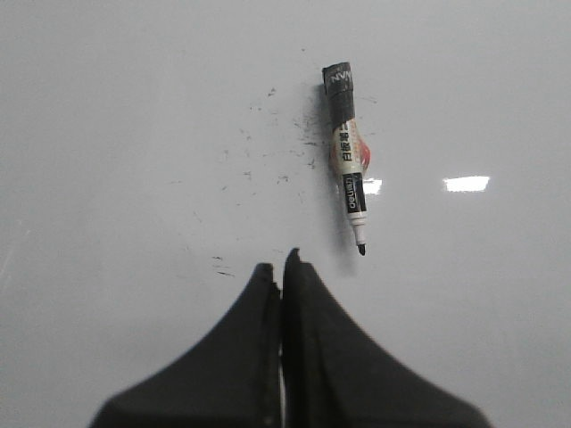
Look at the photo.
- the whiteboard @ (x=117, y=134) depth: 347 mm
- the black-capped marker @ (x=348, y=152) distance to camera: 308 mm
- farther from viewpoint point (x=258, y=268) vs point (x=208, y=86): point (x=208, y=86)
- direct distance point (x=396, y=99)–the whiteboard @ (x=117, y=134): 220 mm
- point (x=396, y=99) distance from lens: 338 mm
